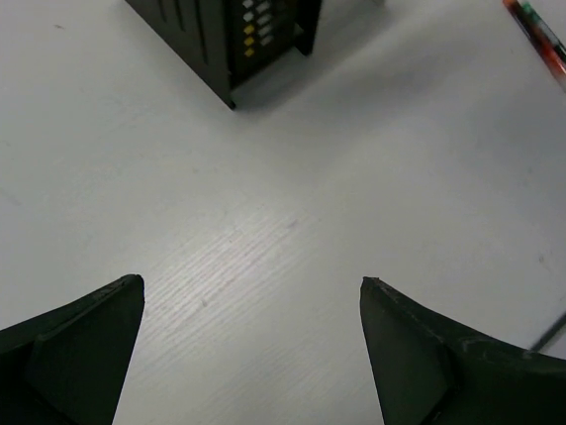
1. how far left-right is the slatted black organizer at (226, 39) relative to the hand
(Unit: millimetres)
25 to the left
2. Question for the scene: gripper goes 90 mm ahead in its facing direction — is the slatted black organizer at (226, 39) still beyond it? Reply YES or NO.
YES
